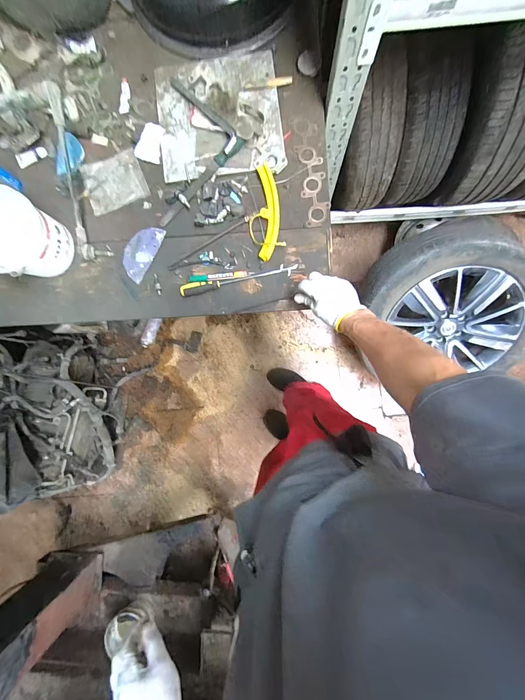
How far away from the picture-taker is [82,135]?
72.5cm

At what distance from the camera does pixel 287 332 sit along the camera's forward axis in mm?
1436

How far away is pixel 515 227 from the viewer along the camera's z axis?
1.359 m

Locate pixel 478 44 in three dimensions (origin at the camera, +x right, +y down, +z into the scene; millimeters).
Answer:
(555, -787, 784)

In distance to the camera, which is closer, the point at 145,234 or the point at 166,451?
the point at 145,234

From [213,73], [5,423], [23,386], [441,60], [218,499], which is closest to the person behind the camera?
[213,73]

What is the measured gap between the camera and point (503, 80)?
0.778 metres

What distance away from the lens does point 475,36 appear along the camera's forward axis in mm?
773

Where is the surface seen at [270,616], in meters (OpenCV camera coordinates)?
(0.008, 0.250, 0.285)

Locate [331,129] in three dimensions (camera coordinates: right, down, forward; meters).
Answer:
(0.178, -0.568, 0.784)

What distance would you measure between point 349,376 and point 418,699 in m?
1.277

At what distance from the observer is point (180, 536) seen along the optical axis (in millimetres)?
1105

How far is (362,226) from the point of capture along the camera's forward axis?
1414mm

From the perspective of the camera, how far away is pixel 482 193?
3.396 ft

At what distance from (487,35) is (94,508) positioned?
2110 millimetres

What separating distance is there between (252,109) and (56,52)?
513 mm

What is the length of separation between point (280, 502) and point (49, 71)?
1098 mm

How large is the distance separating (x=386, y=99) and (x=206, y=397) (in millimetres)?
1247

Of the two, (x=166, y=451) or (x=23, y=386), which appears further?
(x=166, y=451)

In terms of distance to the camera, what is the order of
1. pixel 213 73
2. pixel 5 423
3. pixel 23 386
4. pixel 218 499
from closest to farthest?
pixel 213 73, pixel 5 423, pixel 23 386, pixel 218 499

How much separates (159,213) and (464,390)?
713mm

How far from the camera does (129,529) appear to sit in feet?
4.499

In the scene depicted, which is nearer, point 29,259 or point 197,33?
point 29,259
